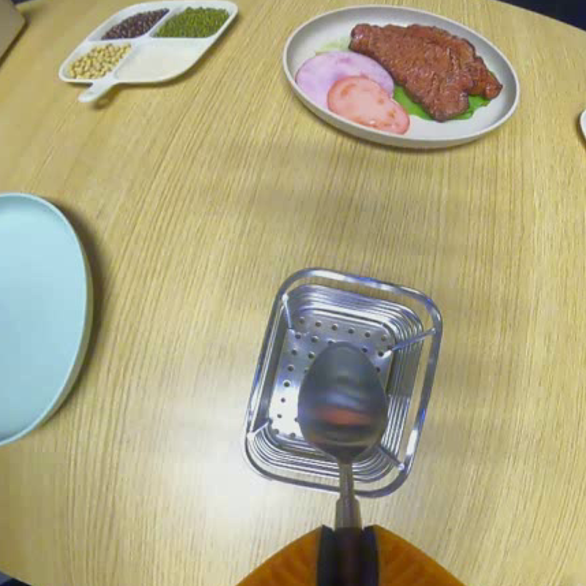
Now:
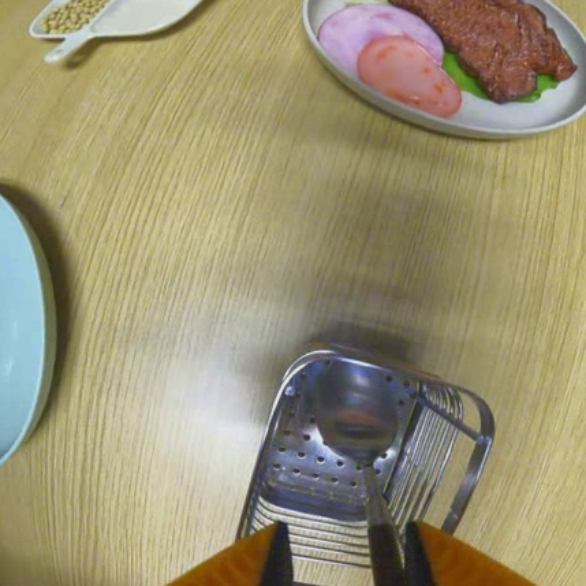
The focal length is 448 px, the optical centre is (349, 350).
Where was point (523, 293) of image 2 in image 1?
[475, 265]
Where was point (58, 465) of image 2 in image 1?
[82, 437]
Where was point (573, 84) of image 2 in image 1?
[501, 99]
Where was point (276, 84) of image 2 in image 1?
[266, 119]
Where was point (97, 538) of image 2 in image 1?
[115, 506]
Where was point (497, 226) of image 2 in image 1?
[447, 215]
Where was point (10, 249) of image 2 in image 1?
[52, 249]
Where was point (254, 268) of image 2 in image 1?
[256, 257]
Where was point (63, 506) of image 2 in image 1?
[84, 475]
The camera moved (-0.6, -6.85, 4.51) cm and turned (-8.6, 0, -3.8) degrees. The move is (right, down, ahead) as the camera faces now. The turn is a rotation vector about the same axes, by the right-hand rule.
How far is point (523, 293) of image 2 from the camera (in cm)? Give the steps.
Match in image 1: (475, 265)
Lens distortion: too large to triangulate
Estimated depth ≈ 24.3 cm
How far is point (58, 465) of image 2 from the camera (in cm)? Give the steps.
Match in image 1: (82, 437)
Lens distortion: too large to triangulate
Estimated depth ≈ 22.9 cm
